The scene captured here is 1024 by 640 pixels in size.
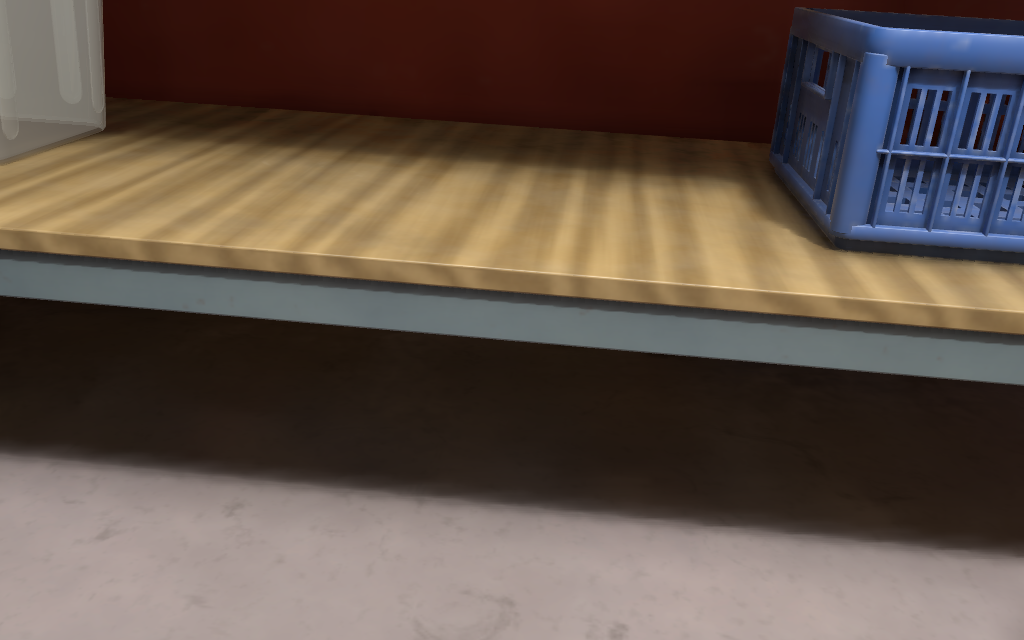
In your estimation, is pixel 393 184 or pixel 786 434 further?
pixel 786 434

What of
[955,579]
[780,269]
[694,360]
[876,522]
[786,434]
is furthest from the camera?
[694,360]

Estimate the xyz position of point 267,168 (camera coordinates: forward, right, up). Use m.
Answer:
(0.851, -0.238, 0.148)

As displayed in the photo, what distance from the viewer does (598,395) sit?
1.027 meters

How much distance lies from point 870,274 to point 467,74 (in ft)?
2.196

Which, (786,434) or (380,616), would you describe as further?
(786,434)

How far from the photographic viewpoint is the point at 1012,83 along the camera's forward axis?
63.7 cm

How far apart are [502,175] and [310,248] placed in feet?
0.958

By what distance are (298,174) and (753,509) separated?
1.765ft

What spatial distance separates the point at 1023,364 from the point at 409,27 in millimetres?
832

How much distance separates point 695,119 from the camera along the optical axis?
45.21 inches

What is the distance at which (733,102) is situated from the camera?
3.725ft

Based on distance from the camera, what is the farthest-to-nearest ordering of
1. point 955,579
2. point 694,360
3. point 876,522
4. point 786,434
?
point 694,360
point 786,434
point 876,522
point 955,579

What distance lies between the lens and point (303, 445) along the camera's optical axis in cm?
89.0

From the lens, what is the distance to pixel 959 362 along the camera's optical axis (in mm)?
615

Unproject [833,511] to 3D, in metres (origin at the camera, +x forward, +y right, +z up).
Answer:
(0.831, 0.306, -0.182)

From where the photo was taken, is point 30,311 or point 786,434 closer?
point 786,434

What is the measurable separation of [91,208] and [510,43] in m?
0.613

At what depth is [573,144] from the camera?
103.9cm

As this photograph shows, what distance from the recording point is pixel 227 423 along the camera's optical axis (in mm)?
923

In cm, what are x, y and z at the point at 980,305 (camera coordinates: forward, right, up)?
(59.8, 32.1, 1.0)

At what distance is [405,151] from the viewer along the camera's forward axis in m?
0.955

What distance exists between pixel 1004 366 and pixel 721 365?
515 millimetres
